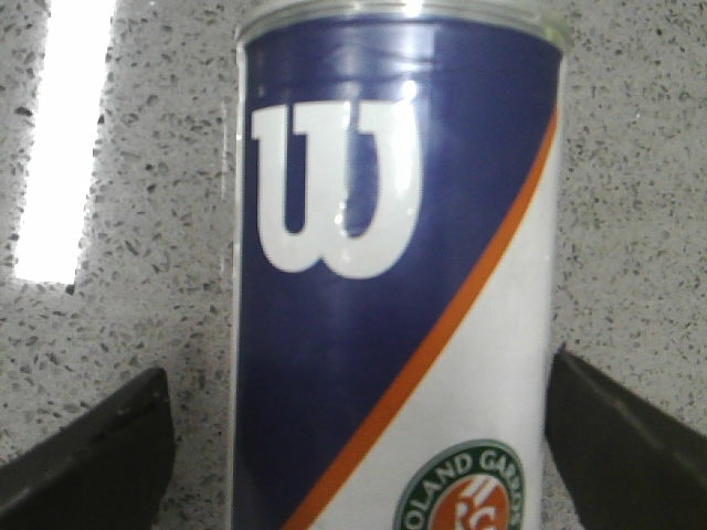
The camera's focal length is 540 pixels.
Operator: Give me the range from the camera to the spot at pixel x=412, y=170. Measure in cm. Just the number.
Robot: 8.6
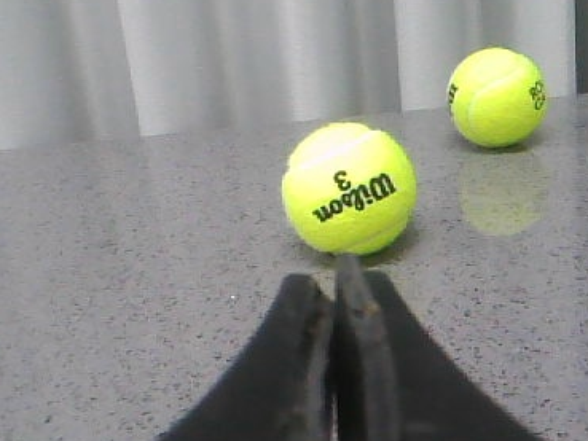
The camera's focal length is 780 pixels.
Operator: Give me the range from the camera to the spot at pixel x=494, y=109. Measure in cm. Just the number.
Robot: 50.5
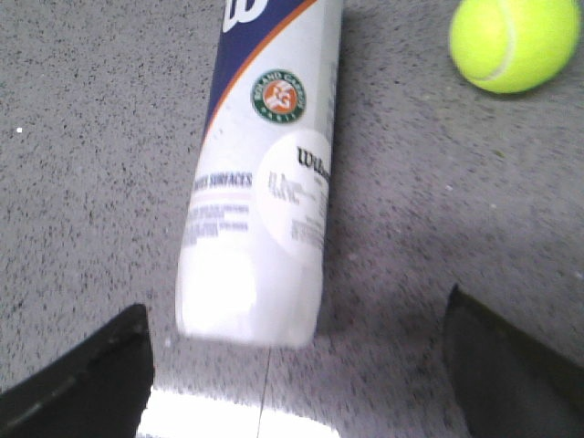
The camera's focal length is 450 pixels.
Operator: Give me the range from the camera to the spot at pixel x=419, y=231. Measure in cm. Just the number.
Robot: 26.4
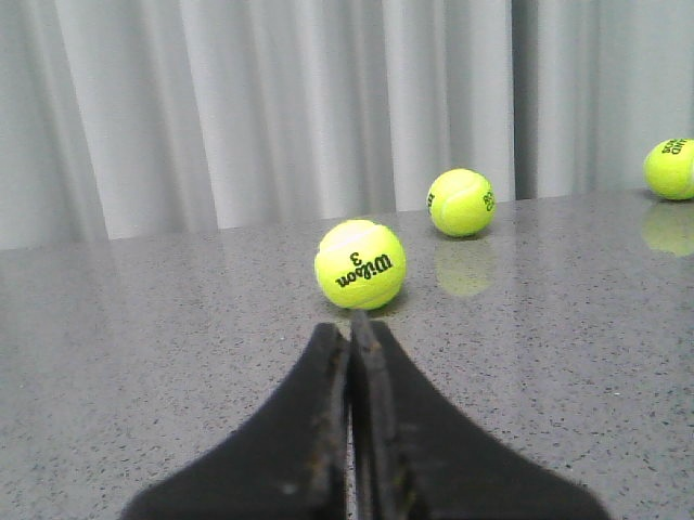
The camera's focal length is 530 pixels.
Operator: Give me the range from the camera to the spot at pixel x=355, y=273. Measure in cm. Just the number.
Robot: 36.9
